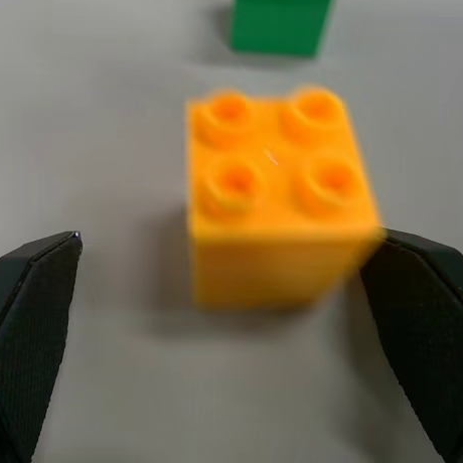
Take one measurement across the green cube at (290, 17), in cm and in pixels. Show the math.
Physical span ~ 2.8 cm
Edges: (233, 17), (325, 17)
Apparent span = 325 - 233 = 92 px
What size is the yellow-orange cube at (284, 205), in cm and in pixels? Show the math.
Physical span ~ 4.6 cm
Edges: (280, 98), (288, 306)
Apparent span = sqrt((288 - 280)**2 + (306 - 98)**2) = 208 px
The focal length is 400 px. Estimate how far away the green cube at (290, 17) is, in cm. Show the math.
Depth = focal length * physical span / apparent span = 400 * 2.8 / 92 = 12.2 cm
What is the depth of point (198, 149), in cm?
7.8
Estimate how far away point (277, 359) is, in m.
0.092
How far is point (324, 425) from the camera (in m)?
0.084
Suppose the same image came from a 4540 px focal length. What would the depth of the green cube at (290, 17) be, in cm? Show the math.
Depth = focal length * physical span / apparent span = 4540 * 2.8 / 92 = 138.2 cm
